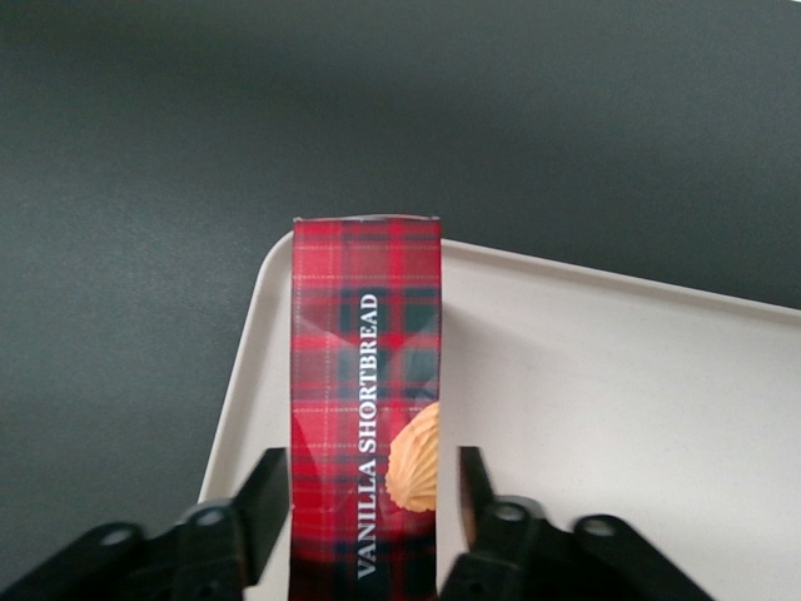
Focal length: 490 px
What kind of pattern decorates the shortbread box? A tartan plaid
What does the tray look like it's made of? Plastic, or something similar
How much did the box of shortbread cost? Can't tell from the photo
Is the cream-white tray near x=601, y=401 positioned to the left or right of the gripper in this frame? right
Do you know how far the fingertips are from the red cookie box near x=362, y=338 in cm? 5.8
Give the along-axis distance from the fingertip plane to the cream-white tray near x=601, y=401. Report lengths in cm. 5.9
